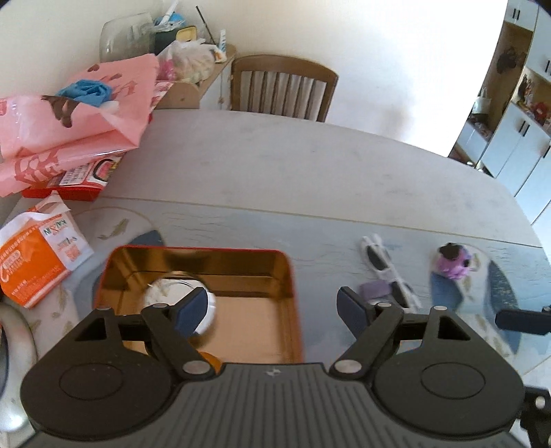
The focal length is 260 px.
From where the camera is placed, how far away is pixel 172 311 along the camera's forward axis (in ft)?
0.322

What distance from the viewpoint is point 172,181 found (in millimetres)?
385

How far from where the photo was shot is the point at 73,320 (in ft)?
0.730

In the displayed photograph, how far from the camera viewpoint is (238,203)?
372mm

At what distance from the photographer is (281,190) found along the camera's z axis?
15.77 inches

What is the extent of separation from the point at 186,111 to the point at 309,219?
1.346ft

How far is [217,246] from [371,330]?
26.4 centimetres

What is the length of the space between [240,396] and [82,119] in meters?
0.317

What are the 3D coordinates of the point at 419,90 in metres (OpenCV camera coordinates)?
(0.745, -0.706, 1.011)

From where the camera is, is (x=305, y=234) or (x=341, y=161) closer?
(x=305, y=234)

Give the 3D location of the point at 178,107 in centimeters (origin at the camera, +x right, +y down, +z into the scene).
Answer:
(-23.0, -30.1, 55.2)

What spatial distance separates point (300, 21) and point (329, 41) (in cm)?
15.5

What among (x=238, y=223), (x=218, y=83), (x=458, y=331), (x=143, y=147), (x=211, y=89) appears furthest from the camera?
(x=218, y=83)

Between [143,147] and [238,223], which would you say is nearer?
[238,223]

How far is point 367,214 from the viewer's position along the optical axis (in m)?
0.390

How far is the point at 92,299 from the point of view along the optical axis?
0.246 m

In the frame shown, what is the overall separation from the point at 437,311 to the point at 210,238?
0.929 ft

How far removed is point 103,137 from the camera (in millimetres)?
242

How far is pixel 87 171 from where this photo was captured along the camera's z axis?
242 mm

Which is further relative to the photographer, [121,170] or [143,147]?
[143,147]

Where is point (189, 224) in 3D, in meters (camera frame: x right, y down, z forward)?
(-0.112, -0.007, 0.337)

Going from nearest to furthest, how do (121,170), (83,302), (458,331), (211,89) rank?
(458,331)
(83,302)
(121,170)
(211,89)

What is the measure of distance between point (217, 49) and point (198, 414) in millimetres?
998
